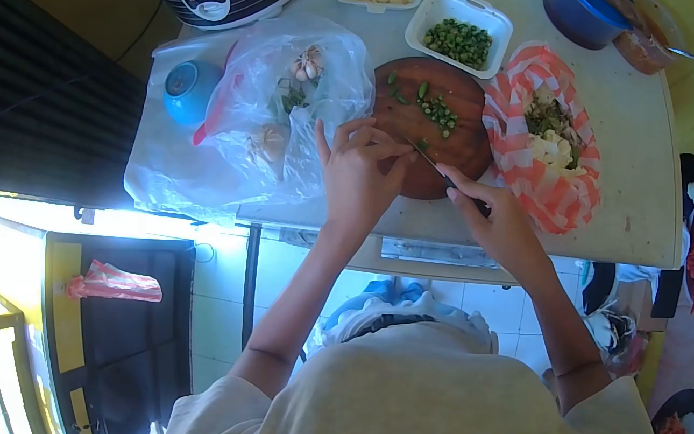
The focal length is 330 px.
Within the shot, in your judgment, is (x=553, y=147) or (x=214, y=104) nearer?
(x=553, y=147)

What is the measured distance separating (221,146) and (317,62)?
0.17 meters

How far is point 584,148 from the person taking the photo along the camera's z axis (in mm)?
357

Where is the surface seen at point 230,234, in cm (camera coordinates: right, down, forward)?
(-50.1, 7.1, 137.1)

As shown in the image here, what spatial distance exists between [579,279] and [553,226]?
124.0cm

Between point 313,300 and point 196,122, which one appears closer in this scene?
point 313,300

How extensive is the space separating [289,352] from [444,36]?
1.535 ft

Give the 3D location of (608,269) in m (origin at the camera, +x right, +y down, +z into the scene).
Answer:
(1.222, 0.233, 1.188)

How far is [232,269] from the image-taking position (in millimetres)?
1404

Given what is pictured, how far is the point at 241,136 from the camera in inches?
15.44

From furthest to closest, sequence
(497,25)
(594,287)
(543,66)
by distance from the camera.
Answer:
(594,287), (497,25), (543,66)

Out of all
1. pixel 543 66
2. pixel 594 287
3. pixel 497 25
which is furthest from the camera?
pixel 594 287

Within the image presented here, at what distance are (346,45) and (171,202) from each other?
30.5 cm

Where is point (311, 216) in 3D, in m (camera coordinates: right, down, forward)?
(-0.045, -0.001, 0.421)

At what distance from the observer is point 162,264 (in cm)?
125.3

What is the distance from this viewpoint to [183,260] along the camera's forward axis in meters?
1.30

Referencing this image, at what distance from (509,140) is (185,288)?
53.17 inches

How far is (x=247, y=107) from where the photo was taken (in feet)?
1.32

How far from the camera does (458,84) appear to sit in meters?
0.39

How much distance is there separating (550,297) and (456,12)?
16.31 inches

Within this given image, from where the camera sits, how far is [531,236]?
30.3 cm

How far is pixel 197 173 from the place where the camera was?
16.33 inches
